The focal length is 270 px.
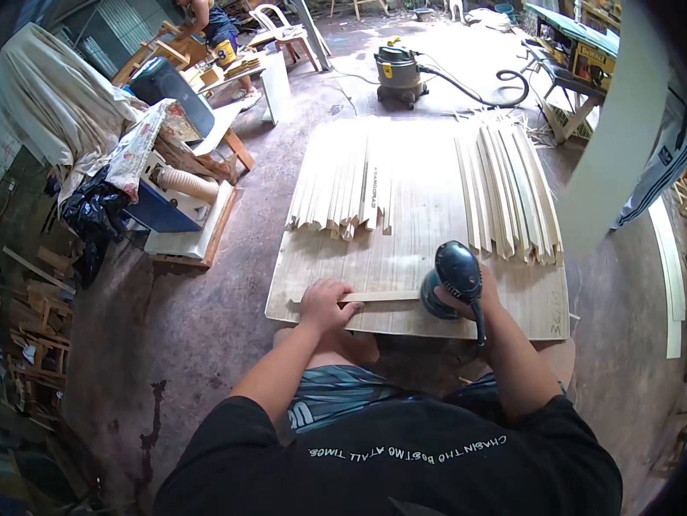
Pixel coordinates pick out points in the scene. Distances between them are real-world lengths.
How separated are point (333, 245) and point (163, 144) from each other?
124.5 centimetres

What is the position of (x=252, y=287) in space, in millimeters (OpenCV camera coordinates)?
(-474, 153, 1319)

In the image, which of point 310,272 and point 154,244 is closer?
point 310,272

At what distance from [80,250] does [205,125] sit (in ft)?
7.774

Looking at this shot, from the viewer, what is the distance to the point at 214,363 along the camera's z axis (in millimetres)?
1176

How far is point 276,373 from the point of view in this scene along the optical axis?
418mm

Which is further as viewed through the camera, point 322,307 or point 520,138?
point 520,138

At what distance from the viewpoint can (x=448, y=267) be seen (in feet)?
1.325

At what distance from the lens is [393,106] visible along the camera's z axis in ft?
5.258

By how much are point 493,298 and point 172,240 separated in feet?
5.753

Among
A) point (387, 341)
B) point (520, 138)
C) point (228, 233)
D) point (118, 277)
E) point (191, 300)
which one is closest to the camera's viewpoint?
point (520, 138)

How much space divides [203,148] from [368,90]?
1.290m

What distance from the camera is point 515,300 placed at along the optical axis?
49.0 cm

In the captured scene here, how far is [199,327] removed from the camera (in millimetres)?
1284

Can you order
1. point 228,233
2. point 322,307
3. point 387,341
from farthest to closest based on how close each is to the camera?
point 228,233, point 387,341, point 322,307

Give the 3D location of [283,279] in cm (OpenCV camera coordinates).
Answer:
(-14.8, 5.2, 64.9)

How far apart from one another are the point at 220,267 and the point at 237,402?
1241mm

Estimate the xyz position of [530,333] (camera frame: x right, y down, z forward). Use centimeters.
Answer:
(40.8, 15.6, 45.2)

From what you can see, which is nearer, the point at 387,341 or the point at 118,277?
the point at 387,341

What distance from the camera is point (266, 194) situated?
1564 millimetres

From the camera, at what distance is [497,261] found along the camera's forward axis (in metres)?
0.531

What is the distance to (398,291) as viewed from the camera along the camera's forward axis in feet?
1.871

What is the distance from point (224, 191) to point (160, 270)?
78.7 cm
